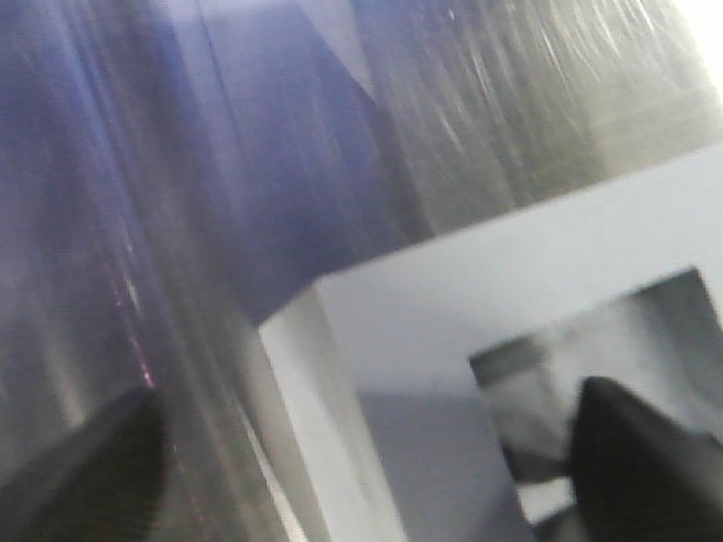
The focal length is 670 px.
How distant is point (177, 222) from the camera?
0.617 feet

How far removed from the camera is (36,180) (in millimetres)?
182

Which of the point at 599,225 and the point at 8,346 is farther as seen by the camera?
the point at 8,346

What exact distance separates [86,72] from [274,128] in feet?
0.175

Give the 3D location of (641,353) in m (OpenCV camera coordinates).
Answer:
(0.056, 0.016, 0.134)

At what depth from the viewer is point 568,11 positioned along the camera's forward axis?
0.223m

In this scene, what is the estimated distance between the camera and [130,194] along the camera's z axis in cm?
18.6

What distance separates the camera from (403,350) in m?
0.101

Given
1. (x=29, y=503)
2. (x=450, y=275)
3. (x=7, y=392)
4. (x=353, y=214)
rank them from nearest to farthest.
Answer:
(x=29, y=503), (x=450, y=275), (x=7, y=392), (x=353, y=214)

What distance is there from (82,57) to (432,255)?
0.135m

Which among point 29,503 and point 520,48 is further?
point 520,48

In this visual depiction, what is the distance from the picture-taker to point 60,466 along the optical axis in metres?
0.093

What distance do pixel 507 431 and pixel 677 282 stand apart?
0.040 metres

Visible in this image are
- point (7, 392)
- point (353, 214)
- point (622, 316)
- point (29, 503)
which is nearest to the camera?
point (29, 503)

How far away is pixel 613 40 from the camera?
8.75 inches

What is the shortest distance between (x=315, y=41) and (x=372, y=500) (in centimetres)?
14.4

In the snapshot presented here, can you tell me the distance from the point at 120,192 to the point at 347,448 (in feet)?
0.348

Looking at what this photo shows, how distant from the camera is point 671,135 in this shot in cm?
22.2

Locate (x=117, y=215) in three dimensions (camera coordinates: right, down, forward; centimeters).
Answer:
(-6.6, -1.5, 18.5)

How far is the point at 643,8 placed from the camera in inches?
8.87

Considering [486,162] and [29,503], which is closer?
[29,503]

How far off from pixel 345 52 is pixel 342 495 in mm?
134

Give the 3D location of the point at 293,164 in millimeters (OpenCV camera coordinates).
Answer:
(-20, -32, 199)
